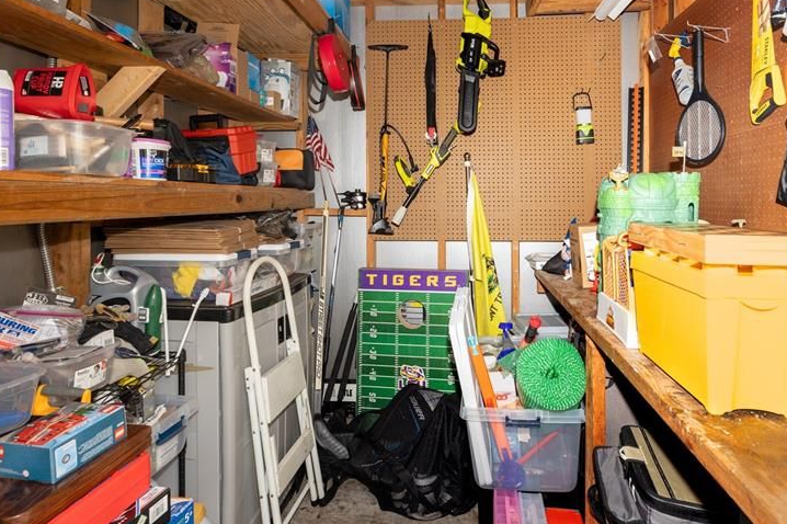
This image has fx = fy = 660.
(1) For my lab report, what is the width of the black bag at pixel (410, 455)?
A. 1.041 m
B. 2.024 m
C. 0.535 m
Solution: C.
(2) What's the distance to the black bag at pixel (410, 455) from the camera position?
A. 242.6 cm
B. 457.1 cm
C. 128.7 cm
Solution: A.
